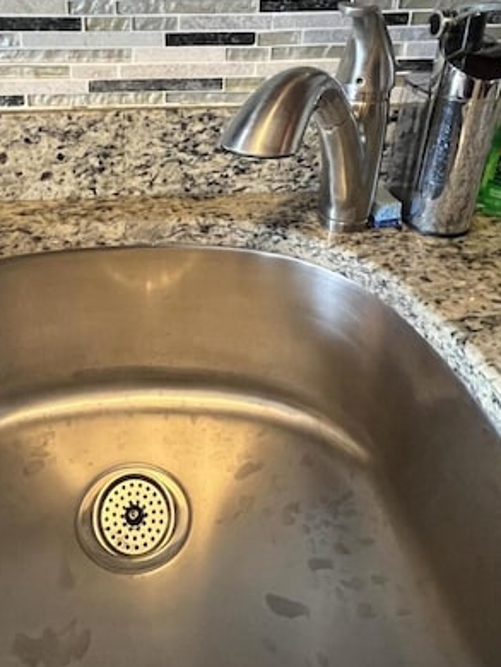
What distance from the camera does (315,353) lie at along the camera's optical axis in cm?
86

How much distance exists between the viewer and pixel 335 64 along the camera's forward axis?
2.62ft

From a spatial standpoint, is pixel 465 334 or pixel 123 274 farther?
pixel 123 274

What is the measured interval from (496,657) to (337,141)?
1.54 feet

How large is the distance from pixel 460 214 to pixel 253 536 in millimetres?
400

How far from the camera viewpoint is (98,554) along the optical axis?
29.5 inches

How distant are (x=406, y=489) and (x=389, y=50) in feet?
1.47

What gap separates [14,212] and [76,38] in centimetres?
21

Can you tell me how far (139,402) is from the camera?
0.88 meters

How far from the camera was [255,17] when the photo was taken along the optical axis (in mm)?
746

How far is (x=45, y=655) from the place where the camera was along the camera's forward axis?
674mm

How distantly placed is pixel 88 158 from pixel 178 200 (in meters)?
0.12

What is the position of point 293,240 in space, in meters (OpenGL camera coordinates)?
(0.05, 0.11, -0.81)

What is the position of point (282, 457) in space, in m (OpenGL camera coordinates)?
(0.03, -0.13, -0.86)

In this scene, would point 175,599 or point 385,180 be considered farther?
point 385,180

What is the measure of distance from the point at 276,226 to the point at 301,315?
0.35 ft

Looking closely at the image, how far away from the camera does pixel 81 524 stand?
30.3 inches

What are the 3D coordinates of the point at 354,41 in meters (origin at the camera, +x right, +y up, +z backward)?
(0.11, 0.30, -0.71)

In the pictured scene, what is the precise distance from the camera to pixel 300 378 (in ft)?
2.91

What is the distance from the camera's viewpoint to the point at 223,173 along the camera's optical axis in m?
0.85

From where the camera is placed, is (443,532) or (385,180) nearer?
(443,532)
